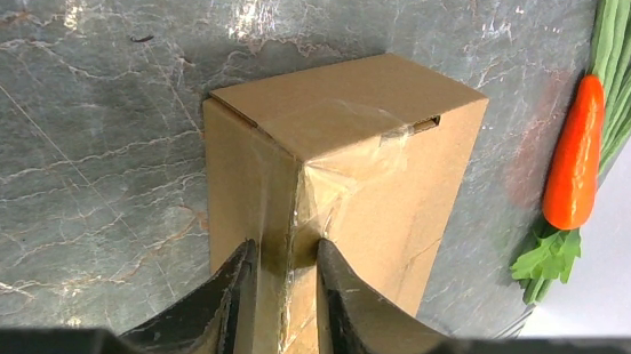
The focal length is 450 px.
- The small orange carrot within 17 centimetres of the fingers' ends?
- no
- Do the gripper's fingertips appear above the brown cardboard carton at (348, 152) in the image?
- no
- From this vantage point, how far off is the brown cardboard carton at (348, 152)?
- about 12.7 centimetres
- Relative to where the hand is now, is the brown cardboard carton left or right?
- right
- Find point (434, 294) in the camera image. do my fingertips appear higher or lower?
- higher
